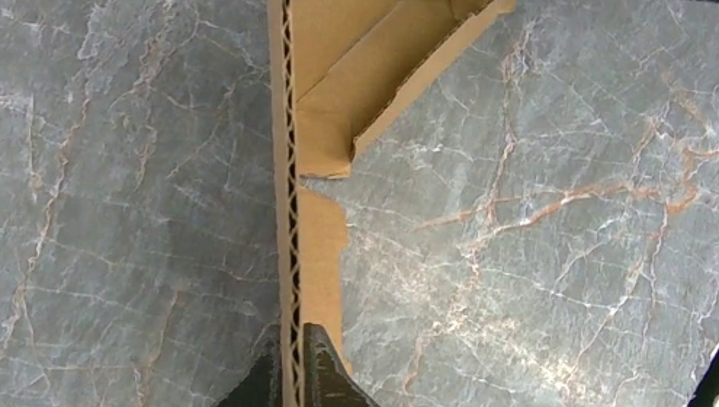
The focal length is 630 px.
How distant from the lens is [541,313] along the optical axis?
0.23 meters

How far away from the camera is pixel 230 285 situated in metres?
0.21

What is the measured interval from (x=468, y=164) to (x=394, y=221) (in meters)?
0.03

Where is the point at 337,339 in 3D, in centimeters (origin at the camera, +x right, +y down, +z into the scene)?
(-0.8, 4.6, 21.1)

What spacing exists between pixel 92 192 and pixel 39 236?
0.02m

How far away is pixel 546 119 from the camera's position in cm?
23.9

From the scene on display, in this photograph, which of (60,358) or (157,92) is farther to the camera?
(157,92)

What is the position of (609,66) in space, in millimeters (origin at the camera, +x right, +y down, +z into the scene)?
(92, -50, 248)

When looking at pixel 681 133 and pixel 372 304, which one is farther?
pixel 681 133

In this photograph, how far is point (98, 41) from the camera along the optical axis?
0.21 metres

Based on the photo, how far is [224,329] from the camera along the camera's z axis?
205 millimetres

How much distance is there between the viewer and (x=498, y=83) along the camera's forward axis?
0.24 m

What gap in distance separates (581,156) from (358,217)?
86 millimetres

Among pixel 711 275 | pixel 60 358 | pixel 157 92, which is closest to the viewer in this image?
pixel 60 358

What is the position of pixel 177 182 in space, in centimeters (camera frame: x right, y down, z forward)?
(-6.2, -0.7, 21.0)

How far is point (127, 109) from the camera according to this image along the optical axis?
211mm

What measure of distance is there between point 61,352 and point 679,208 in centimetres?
22.5

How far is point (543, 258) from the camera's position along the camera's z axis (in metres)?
0.23

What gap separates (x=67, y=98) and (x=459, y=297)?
0.495 feet

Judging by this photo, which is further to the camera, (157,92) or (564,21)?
(564,21)

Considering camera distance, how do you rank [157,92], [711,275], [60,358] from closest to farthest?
[60,358]
[157,92]
[711,275]

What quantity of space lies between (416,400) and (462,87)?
0.11 m

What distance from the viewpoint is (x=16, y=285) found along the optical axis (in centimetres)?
19.5
